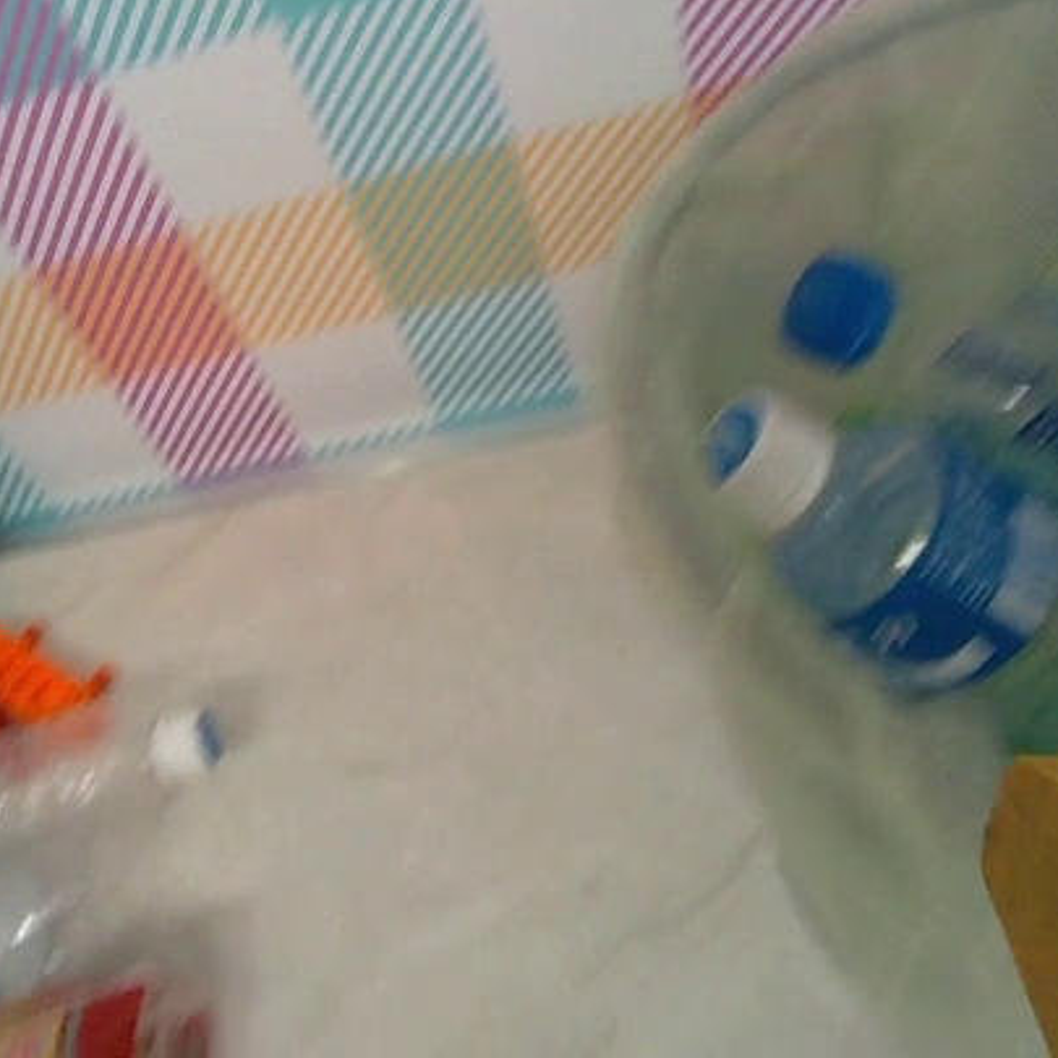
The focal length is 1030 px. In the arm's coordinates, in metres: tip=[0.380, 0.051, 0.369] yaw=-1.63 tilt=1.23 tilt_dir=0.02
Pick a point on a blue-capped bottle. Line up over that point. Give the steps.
Blue-capped bottle: pixel (954, 581)
Where the gripper would land: below the picture
Offset right in the picture ≈ 0.091 m
Offset up in the picture ≈ 0.111 m
Picture right, in the arm's axes = (cos(yaw), sin(yaw)) = (cos(-1.63), sin(-1.63)) = (-0.059, -0.998)
Picture up, in the arm's axes = (-sin(yaw), cos(yaw)) = (0.998, -0.059)
Move = offset right · picture right + offset up · picture up = 0.091 · (-0.059, -0.998) + 0.111 · (0.998, -0.059) = (0.105, -0.097) m
New position = tip + move = (0.380, 0.051) + (0.105, -0.097) = (0.485, -0.046) m
Distance to move = √(0.105² + (-0.097)²) = 0.143 m
Lined up before moving (within 0.02 m)? 0.143 ≥ 0.02, so no
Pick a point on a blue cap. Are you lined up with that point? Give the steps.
Blue cap: pixel (845, 299)
Where the gripper would land: below the picture
Offset right in the picture ≈ 0.085 m
Offset up in the picture ≈ 0.199 m
Picture right, in the arm's axes = (cos(yaw), sin(yaw)) = (cos(-1.63), sin(-1.63)) = (-0.059, -0.998)
Picture up, in the arm's axes = (-sin(yaw), cos(yaw)) = (0.998, -0.059)
Move = offset right · picture right + offset up · picture up = 0.085 · (-0.059, -0.998) + 0.199 · (0.998, -0.059) = (0.194, -0.097) m
New position = tip + move = (0.380, 0.051) + (0.194, -0.097) = (0.574, -0.046) m
Distance to move = √(0.194² + (-0.097)²) = 0.217 m
Lined up (within 0.02 m)? 0.217 ≥ 0.02, so no
